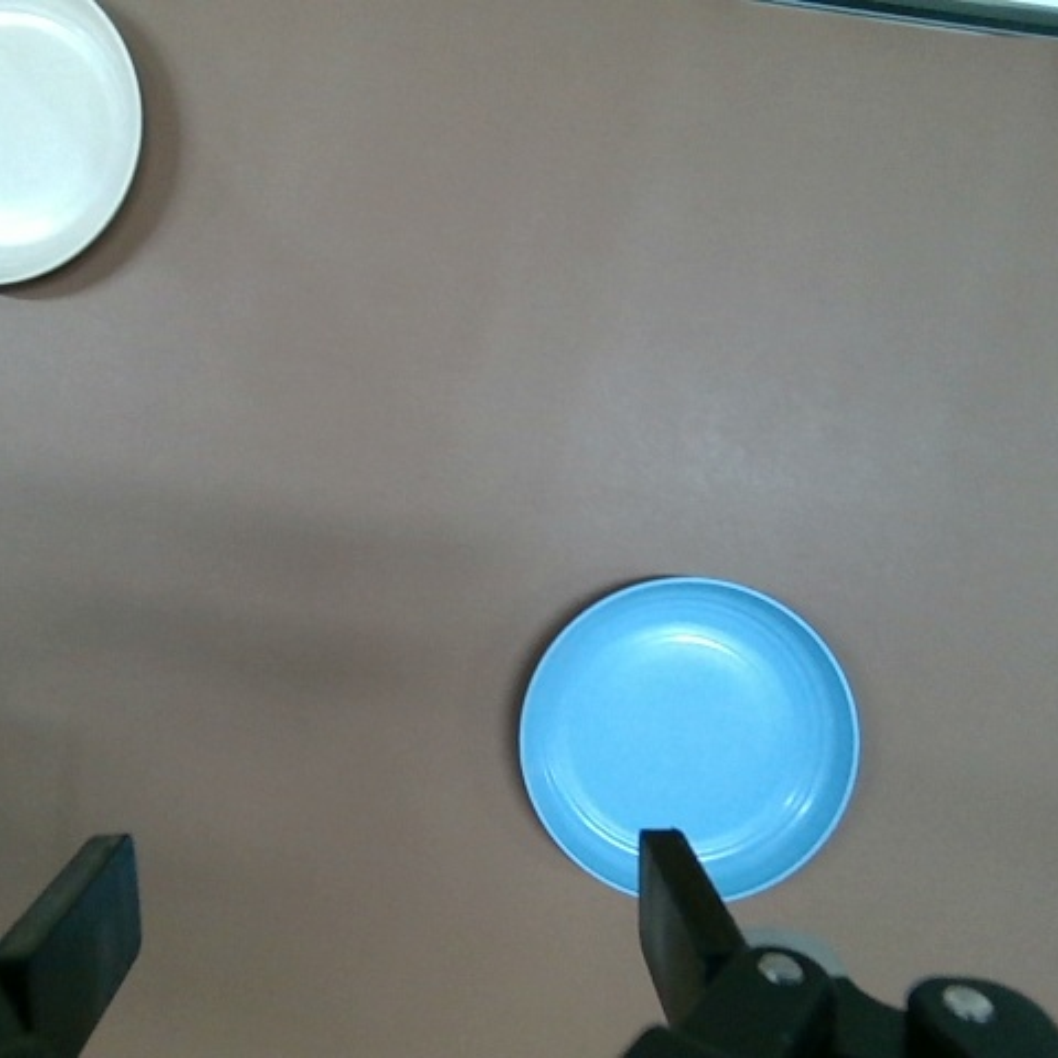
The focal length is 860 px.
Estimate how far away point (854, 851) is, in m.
0.522
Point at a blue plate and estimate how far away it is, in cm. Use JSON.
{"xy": [688, 706], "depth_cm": 51.9}
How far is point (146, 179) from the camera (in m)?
0.538
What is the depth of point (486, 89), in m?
0.518
